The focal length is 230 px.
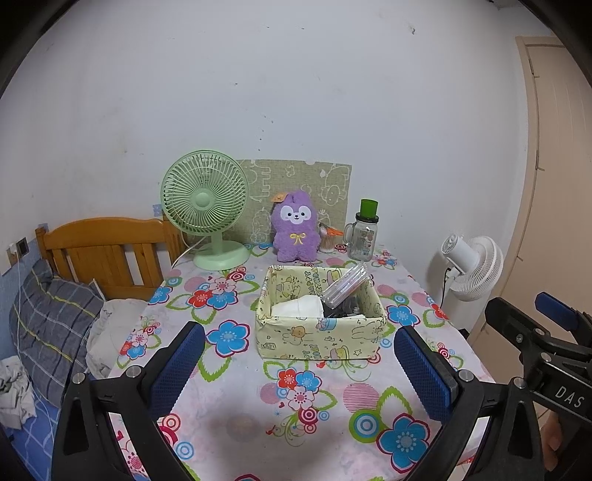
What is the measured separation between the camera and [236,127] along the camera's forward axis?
0.599 m

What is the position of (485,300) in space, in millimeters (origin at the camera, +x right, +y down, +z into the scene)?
(1194, 271, 1075)

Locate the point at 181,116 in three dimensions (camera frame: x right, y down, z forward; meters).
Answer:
(-0.373, -0.451, 0.551)

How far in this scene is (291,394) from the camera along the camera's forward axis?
295mm

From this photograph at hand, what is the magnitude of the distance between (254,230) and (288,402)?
57.9 centimetres

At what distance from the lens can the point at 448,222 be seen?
0.826 m

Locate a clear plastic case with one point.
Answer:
(344,286)

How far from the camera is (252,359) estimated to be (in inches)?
13.80

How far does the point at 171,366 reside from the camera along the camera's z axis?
0.241ft

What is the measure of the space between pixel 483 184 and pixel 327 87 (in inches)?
32.12

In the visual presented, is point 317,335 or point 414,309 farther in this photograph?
point 414,309

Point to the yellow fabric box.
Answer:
(318,340)

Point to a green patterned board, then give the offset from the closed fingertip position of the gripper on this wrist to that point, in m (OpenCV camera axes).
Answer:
(326, 185), offset (0.091, -0.274, 0.587)

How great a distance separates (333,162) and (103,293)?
43.74 inches

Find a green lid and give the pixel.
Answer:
(369, 208)

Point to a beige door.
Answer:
(548, 185)

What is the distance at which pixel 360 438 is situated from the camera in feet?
0.744

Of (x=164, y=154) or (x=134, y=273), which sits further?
(x=134, y=273)

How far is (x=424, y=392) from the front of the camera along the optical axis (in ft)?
0.227

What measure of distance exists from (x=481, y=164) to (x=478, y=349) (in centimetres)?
112.8

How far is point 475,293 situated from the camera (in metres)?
0.660

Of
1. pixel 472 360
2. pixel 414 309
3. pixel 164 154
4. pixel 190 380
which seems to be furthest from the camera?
pixel 164 154

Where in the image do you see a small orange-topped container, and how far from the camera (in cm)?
(328,239), 71.2 cm
